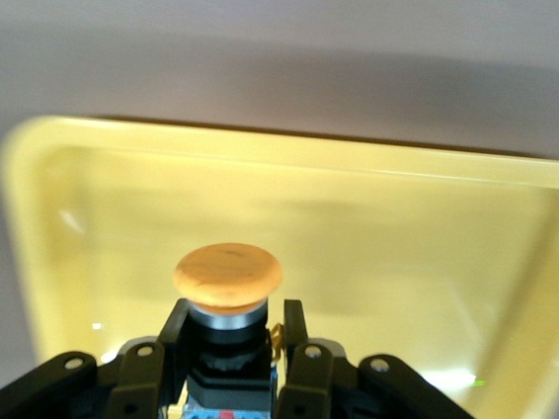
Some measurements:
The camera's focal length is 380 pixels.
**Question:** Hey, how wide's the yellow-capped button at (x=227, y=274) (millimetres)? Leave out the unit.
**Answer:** 37

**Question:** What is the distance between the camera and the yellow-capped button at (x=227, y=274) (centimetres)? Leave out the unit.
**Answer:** 12.8

